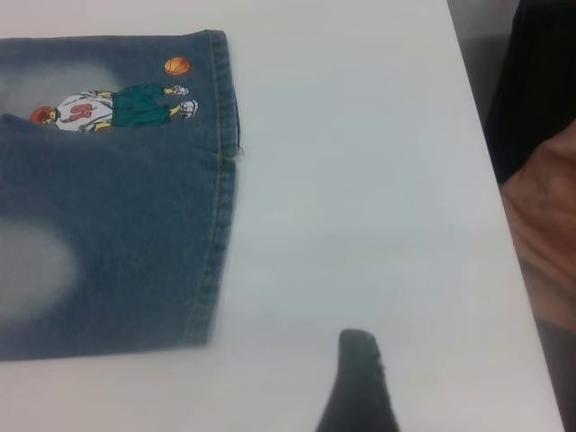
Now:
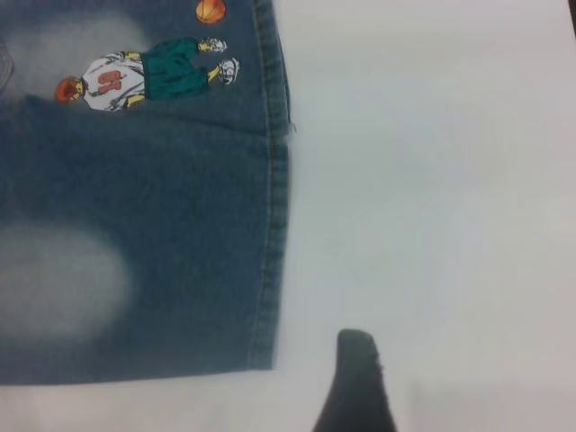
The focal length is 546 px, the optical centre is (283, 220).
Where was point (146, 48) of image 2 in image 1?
[117, 89]
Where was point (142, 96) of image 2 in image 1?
[109, 124]
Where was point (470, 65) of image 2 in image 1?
[390, 113]
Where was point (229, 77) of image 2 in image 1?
[189, 113]
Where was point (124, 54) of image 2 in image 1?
[97, 92]
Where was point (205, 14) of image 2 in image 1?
[172, 69]
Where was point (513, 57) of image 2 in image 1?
[425, 109]
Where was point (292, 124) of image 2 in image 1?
[240, 148]
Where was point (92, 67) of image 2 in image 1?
[66, 100]
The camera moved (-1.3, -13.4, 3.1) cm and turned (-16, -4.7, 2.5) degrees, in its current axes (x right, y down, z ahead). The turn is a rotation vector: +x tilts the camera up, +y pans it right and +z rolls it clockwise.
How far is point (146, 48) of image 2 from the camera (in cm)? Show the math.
In image 1: (117, 89)
Lens distortion: small
Without the rotation = (117, 89) rotated by (16, 4.7, -2.5) degrees = (140, -76)
Disparity in y = -76 − 48 = -124 px
Pixels from centre = -76 − 220 = -296 px
Depth = (focal length × move down − pixels from centre × move ahead) ÷ disparity = (546 × (-13.4) − (-296) × 3.1) ÷ (-124) = (-7316.4 − (-917.6)) ÷ (-124) = -6398.8 ÷ (-124) = 51.6 cm
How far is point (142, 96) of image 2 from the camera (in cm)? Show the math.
In image 1: (109, 124)
Lens distortion: small
Without the rotation = (109, 124) rotated by (16, 4.7, -2.5) degrees = (136, -34)
Disparity in y = -34 − 96 = -130 px
Pixels from centre = -34 − 220 = -254 px
Depth = (focal length × move down − pixels from centre × move ahead) ÷ disparity = (546 × (-13.4) − (-254) × 3.1) ÷ (-130) = (-7316.4 − (-787.4)) ÷ (-130) = -6529 ÷ (-130) = 50.2 cm
